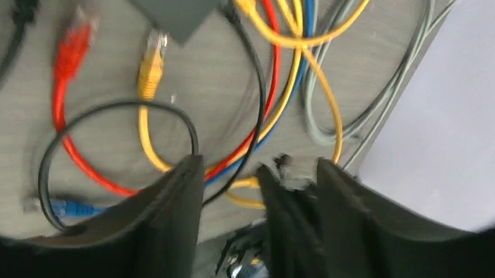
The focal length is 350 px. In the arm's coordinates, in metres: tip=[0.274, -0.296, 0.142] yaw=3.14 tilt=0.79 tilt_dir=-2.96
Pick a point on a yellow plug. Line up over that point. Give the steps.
Yellow plug: pixel (152, 64)
Spot straight below the gripper: (116, 50)
Offset right in the picture ≈ 0.015 m
Offset up in the picture ≈ -0.012 m
Picture right, in the arm's axes = (cos(yaw), sin(yaw)) = (cos(3.14), sin(3.14)) = (-1.000, 0.002)
Picture up, in the arm's axes = (-sin(yaw), cos(yaw)) = (-0.002, -1.000)
Move = offset right × picture right + offset up × picture up = 0.015 × (-1.000, 0.002) + (-0.012) × (-0.002, -1.000) = (-0.015, 0.012) m
New position = tip + move = (0.274, -0.296) + (-0.015, 0.012) = (0.259, -0.284) m
Length of the move = √((-0.015)² + 0.012²) = 0.019 m
Lined up before the move (within 0.02 m)? 0.019 < 0.02, so yes
